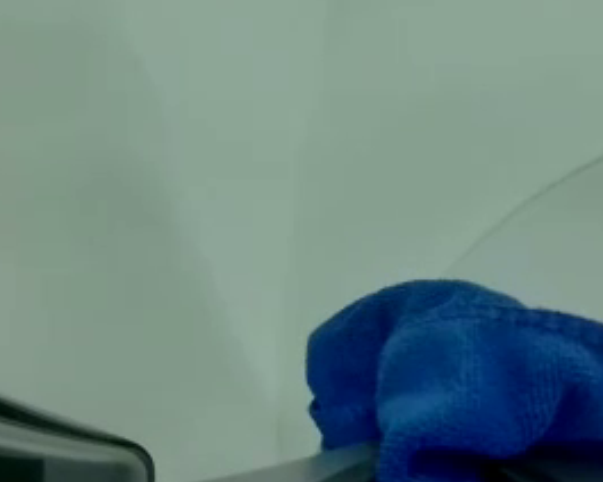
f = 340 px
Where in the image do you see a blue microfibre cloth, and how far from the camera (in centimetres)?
column 492, row 385, 6.5 cm
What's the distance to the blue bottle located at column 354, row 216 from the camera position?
No blue bottle in view, so I can't say.
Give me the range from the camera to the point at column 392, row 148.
50.6 cm
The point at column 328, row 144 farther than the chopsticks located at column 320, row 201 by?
I can't spot any chopsticks.
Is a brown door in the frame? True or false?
false
